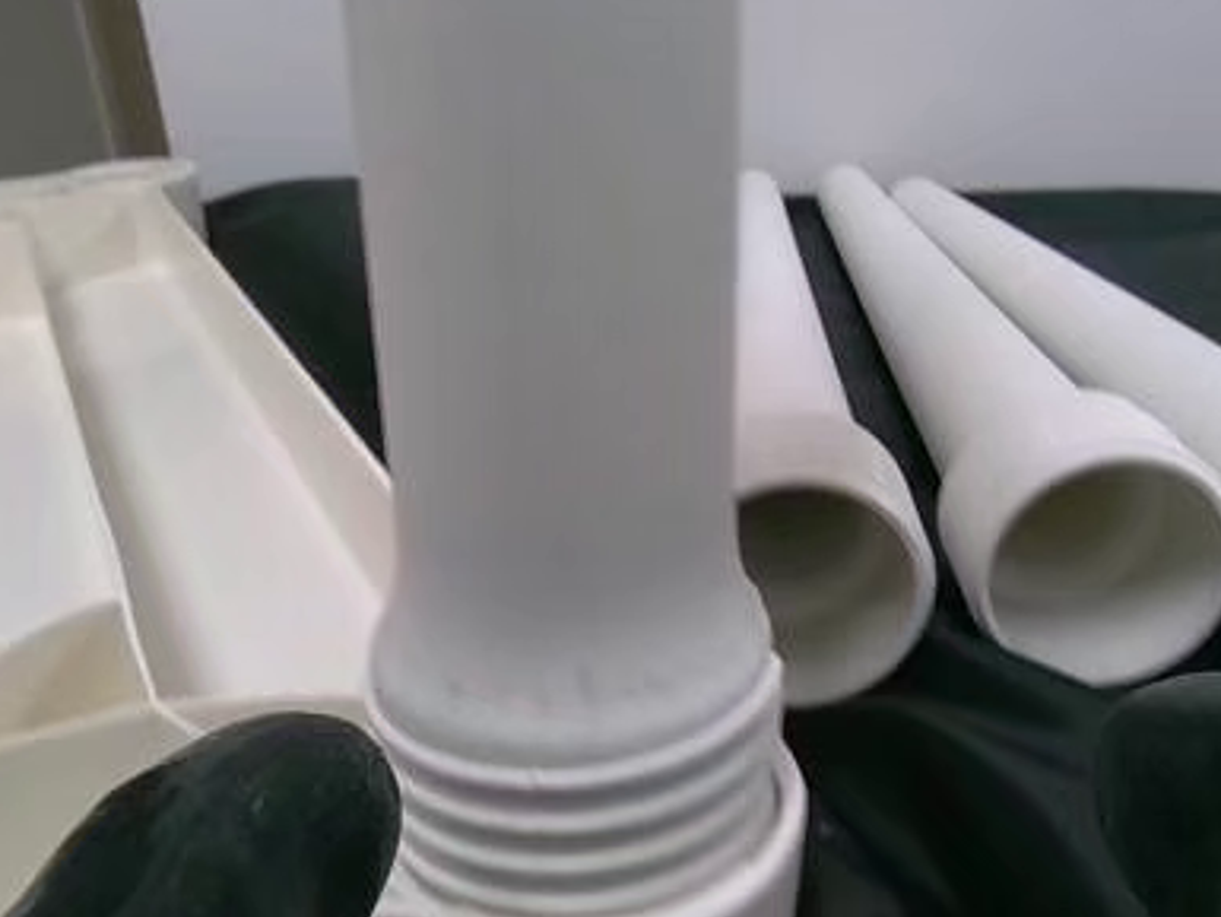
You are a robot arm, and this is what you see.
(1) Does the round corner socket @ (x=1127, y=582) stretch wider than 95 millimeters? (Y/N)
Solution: N
